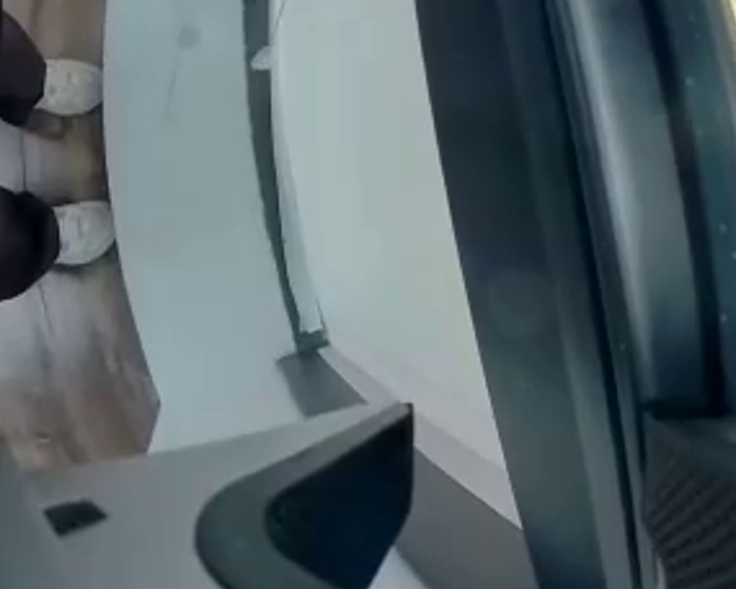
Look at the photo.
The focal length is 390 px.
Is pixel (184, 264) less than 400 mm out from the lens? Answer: No
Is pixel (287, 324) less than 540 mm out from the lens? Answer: No
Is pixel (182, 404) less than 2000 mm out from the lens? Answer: Yes
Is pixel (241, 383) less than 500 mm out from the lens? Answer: No
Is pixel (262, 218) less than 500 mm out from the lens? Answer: No
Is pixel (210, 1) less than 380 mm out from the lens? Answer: No
